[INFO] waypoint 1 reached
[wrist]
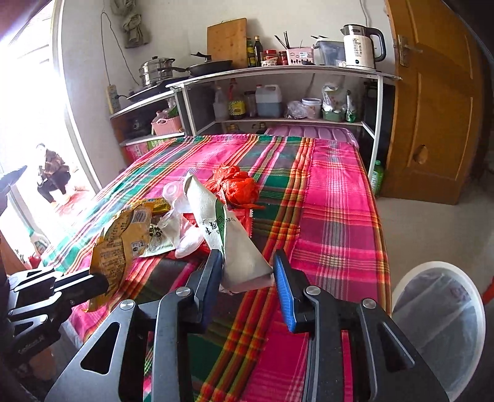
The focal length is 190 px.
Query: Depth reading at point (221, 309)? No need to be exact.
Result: I'd estimate 15 centimetres.
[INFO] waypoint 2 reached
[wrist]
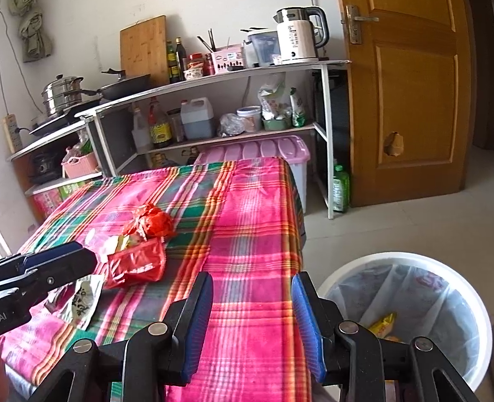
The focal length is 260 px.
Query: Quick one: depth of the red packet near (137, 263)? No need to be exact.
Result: It's roughly 31 centimetres from the lens.
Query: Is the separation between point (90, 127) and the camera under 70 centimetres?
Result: No
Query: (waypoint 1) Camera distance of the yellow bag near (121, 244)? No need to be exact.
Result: Roughly 13 centimetres.
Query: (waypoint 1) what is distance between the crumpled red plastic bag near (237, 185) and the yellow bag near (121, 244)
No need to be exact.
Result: Just about 14 centimetres.
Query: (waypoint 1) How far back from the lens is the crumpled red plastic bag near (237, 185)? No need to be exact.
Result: It's roughly 22 centimetres from the lens.
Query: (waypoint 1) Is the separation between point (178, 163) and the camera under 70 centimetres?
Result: Yes
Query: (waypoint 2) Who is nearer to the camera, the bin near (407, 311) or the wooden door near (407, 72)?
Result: That would be the bin.
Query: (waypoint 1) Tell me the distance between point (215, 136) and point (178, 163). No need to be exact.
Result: About 16 centimetres, straight-line.
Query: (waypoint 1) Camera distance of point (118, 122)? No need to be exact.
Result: Its depth is about 111 centimetres.
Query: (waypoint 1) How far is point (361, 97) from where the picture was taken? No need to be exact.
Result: Roughly 91 centimetres from the viewpoint.
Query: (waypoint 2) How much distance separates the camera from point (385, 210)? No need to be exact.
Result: That's 119 centimetres.
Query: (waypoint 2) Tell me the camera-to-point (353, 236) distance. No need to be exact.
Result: 107 centimetres, roughly.
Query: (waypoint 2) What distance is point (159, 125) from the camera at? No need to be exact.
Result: It's 127 centimetres away.
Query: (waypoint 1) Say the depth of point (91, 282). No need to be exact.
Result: The depth is 10 centimetres.
